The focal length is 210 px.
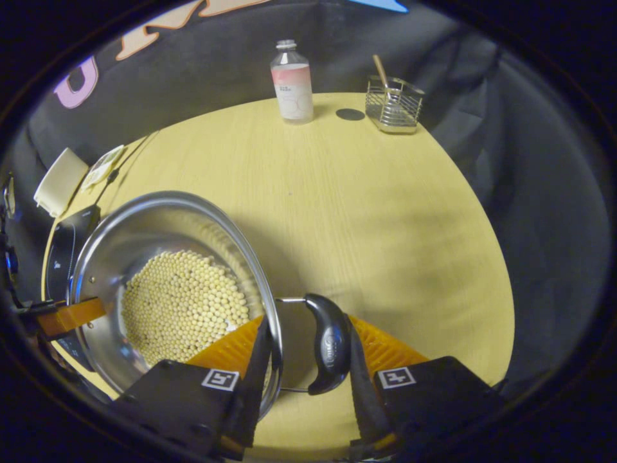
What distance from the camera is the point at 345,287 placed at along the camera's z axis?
0.188 metres

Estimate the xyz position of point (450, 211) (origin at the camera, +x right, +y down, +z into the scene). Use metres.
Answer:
(0.188, -0.031, 0.224)

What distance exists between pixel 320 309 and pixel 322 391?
0.068 meters

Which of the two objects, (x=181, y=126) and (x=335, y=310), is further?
(x=181, y=126)

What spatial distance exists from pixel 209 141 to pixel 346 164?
262 millimetres

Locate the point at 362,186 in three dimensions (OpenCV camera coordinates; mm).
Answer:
(68, -65, 248)

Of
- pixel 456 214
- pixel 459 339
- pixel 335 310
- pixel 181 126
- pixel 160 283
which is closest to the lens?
pixel 335 310

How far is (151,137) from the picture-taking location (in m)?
0.377

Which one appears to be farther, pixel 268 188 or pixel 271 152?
pixel 271 152

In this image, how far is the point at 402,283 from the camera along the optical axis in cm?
18.6

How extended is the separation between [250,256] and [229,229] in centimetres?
2.9

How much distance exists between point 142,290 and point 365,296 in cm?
25.9

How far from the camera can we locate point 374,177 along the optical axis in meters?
0.255

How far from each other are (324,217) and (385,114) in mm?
231

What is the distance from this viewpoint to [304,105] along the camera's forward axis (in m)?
0.289

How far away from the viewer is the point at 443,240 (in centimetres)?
20.5

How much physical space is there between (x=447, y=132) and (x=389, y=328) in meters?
0.694

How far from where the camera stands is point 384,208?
0.230 meters

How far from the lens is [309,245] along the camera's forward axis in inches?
8.34

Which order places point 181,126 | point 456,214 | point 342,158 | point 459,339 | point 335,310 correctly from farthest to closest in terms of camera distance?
point 181,126 → point 342,158 → point 456,214 → point 459,339 → point 335,310

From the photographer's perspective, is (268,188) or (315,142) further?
(315,142)

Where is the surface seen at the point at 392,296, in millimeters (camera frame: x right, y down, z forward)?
(82, 72, 180)

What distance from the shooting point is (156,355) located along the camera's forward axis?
0.142m
